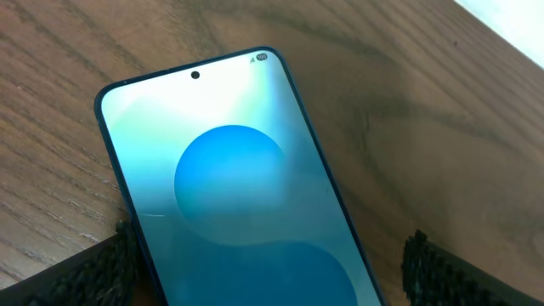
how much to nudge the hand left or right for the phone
Left: 0.9 cm
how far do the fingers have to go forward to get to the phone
2.0 cm
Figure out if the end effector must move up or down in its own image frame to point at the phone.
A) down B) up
B
